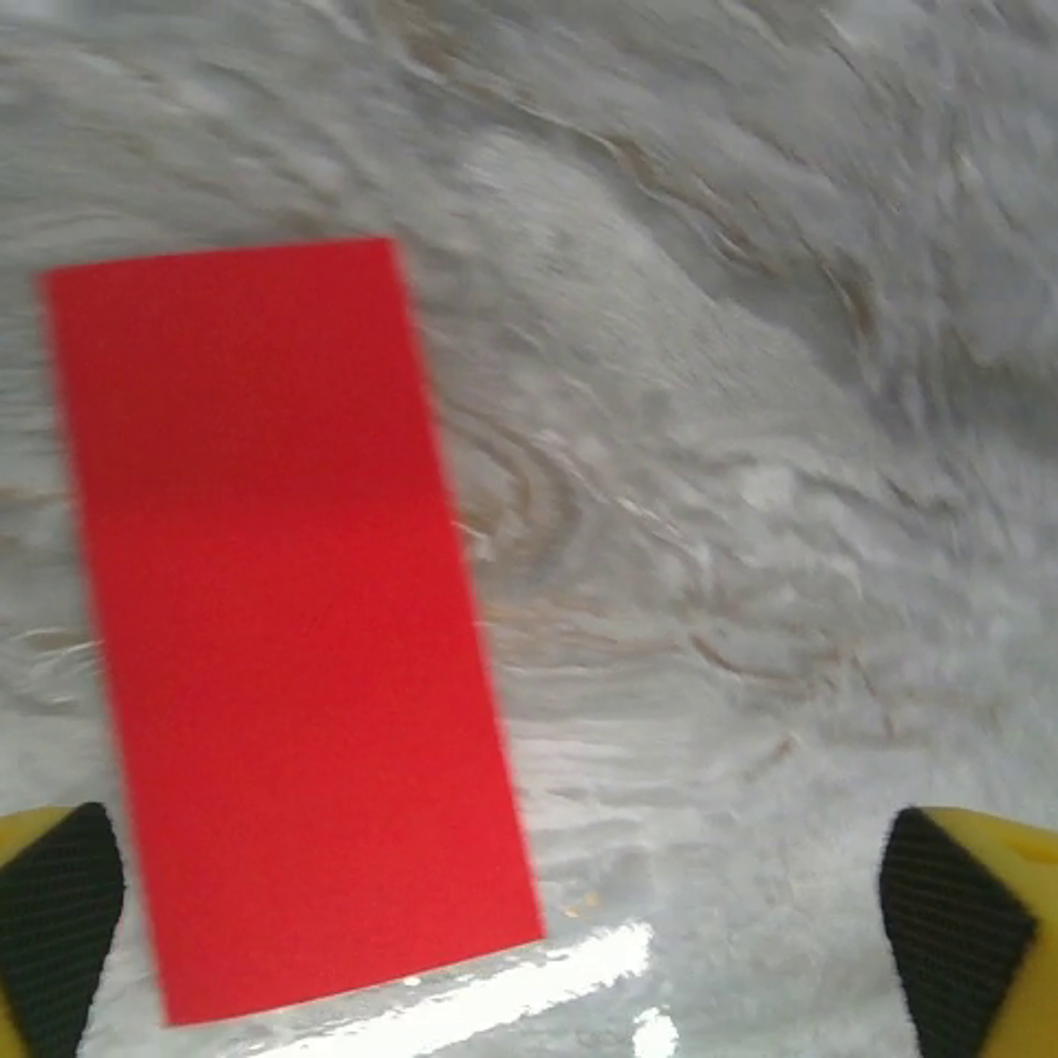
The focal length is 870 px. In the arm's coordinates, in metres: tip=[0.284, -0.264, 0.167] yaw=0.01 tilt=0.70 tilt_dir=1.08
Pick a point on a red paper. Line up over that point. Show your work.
Red paper: pixel (327, 827)
Spot straight below the gripper: (299, 750)
Gap right in the picture ≈ 0.008 m
Gap up in the picture ≈ -0.019 m
Picture right, in the arm's axes = (cos(yaw), sin(yaw)) = (cos(0.01), sin(0.01)) = (1.000, 0.010)
Picture up, in the arm's axes = (-sin(yaw), cos(yaw)) = (-0.010, 1.000)
Move = gap right · picture right + gap up · picture up = 0.008 · (1.000, 0.010) + (-0.019) · (-0.010, 1.000) = (0.008, -0.019) m
New position = tip + move = (0.284, -0.264) + (0.008, -0.019) = (0.292, -0.283) m
Length of the move = √(0.008² + (-0.019)²) = 0.021 m
Lined up before the move (within 0.02 m)? 0.021 ≥ 0.02, so no
